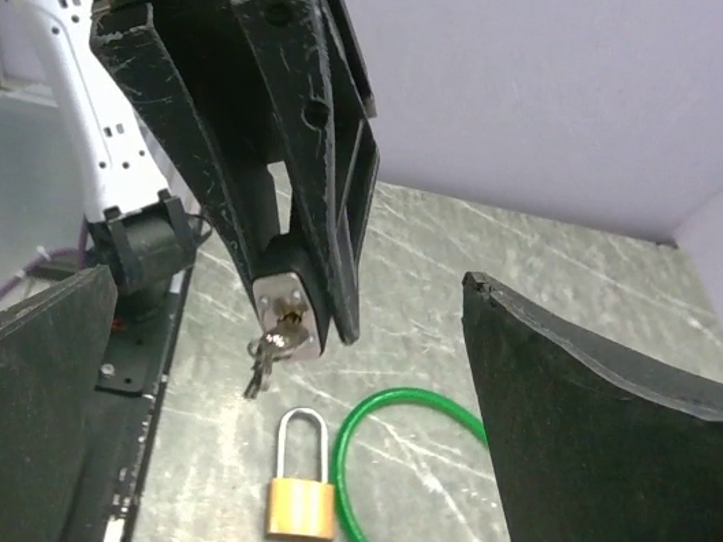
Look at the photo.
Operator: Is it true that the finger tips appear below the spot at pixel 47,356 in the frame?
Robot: no
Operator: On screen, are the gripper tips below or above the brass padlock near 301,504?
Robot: above
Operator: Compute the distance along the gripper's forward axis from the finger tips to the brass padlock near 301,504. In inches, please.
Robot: 2.0 in
